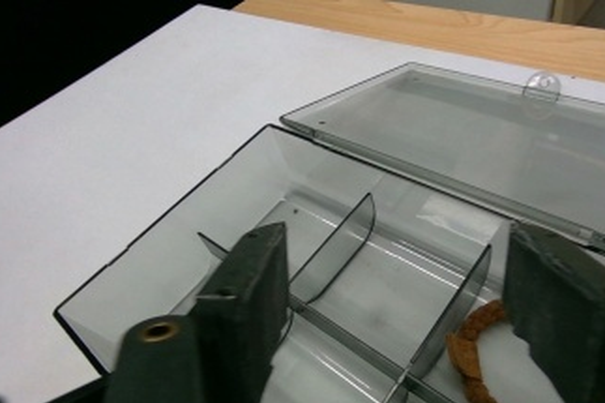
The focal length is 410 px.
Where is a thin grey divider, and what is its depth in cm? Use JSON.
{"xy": [431, 349], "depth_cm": 14.2}
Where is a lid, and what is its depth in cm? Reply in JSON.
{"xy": [600, 171], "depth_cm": 19.6}
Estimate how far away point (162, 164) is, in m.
0.277
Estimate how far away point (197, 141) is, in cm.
28.5
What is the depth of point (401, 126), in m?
0.246
